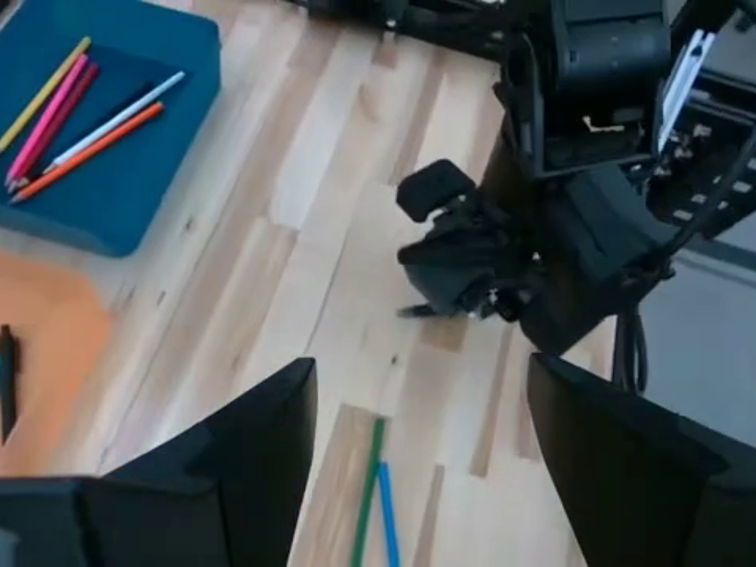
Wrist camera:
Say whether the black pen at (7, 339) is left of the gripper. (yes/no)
Yes.
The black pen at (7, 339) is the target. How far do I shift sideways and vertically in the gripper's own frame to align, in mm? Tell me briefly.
Move the gripper 314 mm left and 126 mm down.
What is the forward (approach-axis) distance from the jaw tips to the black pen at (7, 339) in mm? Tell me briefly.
Around 280 mm forward.
